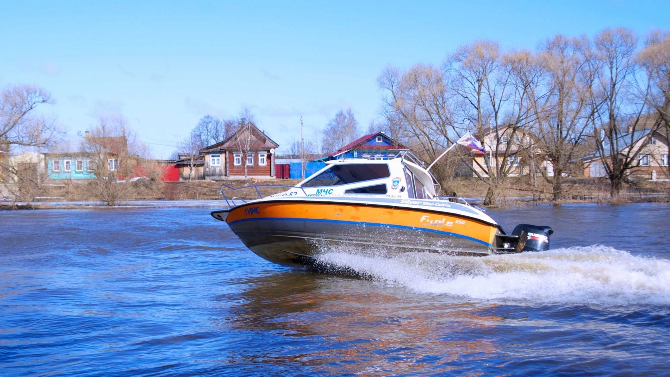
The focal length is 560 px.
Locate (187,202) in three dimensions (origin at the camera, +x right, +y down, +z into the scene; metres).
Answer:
(-9.92, 0.93, 37.34)

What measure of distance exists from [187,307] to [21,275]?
4.44 m

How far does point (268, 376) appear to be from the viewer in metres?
4.86

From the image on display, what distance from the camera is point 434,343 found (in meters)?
5.76

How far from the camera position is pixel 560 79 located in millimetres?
32969

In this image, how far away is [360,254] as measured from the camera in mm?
9289

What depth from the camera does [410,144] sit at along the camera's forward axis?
112ft

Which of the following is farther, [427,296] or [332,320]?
[427,296]

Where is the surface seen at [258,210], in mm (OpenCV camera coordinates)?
(-1276, 369, 9266)

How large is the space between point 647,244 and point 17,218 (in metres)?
23.5

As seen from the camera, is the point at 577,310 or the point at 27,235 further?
the point at 27,235

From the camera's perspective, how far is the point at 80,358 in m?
5.36

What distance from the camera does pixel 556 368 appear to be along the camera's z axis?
493cm

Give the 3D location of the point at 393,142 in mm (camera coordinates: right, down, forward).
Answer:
(3583, -2834, 34094)

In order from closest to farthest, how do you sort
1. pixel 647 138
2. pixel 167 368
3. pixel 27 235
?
1. pixel 167 368
2. pixel 27 235
3. pixel 647 138

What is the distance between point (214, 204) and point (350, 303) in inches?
1076

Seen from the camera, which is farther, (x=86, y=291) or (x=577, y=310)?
(x=86, y=291)

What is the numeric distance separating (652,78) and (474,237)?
2998cm

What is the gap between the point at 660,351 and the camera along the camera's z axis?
17.6 feet

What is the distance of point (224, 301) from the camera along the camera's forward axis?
8094 millimetres

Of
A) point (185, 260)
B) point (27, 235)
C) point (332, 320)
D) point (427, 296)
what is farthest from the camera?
point (27, 235)

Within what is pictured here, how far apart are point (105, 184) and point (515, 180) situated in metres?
24.5

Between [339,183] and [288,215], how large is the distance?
3.88 ft
